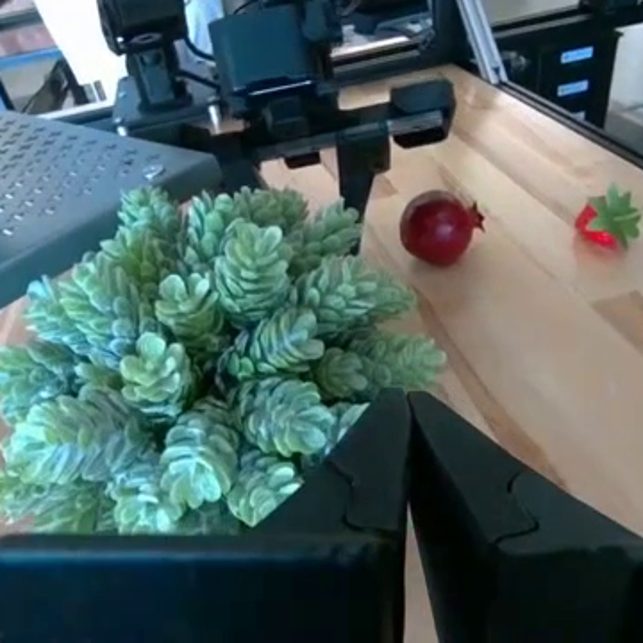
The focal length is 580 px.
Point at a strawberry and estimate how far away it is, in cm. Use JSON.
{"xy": [608, 220], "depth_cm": 39.0}
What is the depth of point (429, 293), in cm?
38.8
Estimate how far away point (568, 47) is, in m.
0.832
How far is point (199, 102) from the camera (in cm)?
71.4
